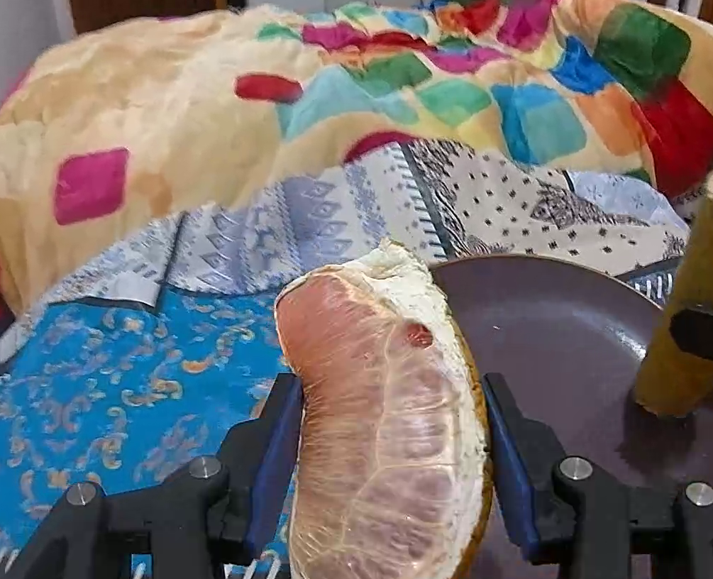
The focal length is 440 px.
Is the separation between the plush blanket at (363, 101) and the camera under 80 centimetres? Yes.
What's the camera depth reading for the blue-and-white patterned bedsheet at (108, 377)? Approximately 19.9 centimetres.
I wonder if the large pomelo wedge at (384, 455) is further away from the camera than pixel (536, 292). No.
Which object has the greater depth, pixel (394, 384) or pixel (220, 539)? Pixel (394, 384).
